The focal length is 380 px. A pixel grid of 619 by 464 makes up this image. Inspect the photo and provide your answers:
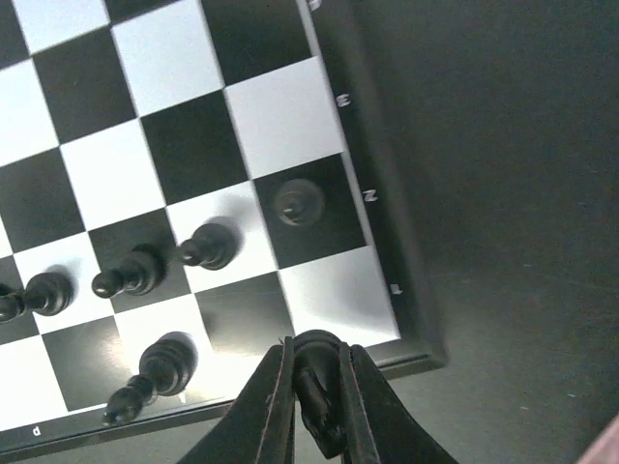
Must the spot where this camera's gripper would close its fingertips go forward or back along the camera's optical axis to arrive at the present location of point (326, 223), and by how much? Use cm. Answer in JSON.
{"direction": "forward", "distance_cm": 2.9}

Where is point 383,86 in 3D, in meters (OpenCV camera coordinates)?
(0.027, -0.051, 0.132)

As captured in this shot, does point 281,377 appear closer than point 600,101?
Yes

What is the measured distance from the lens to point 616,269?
0.13 m

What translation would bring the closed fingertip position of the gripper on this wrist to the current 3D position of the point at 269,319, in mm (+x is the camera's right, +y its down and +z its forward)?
(-15, -4, 34)

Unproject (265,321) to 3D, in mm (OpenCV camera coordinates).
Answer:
(-14, 30, 129)

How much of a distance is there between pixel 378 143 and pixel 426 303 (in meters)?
0.06

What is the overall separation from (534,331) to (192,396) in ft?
0.41

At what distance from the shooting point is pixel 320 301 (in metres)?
0.13

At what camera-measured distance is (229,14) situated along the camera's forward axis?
0.398 feet

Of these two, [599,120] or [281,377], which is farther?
[599,120]

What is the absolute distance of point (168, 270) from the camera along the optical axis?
0.13m

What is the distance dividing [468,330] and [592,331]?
42 mm

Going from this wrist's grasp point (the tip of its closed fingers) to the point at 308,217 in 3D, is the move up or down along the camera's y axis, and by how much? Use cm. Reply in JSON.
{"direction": "up", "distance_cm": 3.8}

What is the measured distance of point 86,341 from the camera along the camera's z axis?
0.14 meters

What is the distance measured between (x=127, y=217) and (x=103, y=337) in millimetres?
45

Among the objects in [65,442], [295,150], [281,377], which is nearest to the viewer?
[281,377]

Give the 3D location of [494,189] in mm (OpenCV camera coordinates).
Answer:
(66, -15, 132)

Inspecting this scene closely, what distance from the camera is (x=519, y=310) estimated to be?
0.14 m

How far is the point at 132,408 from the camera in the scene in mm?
104

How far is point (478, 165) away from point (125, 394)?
0.438ft

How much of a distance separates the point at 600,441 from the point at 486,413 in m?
0.04

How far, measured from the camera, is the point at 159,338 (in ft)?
0.44

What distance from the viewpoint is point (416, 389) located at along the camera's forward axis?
14.2 centimetres

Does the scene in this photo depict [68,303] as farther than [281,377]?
Yes

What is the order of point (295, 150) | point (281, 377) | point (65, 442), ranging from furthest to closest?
1. point (65, 442)
2. point (295, 150)
3. point (281, 377)

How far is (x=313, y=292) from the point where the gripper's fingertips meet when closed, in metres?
0.03
